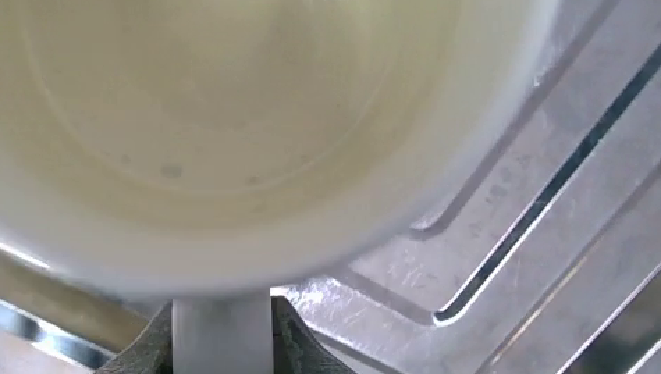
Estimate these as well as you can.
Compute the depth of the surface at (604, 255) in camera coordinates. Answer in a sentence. The surface at (604, 255) is at a depth of 19.7 centimeters.
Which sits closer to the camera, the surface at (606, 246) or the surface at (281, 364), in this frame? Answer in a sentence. Between the surface at (606, 246) and the surface at (281, 364), the one that comes first in depth is the surface at (281, 364).
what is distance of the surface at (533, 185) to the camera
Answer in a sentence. Measured from the camera, the surface at (533, 185) is 18.6 centimeters away.
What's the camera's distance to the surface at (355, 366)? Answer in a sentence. The depth of the surface at (355, 366) is 19.8 centimeters.
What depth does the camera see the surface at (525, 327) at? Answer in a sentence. From the lens, the surface at (525, 327) is about 20.3 centimeters away.
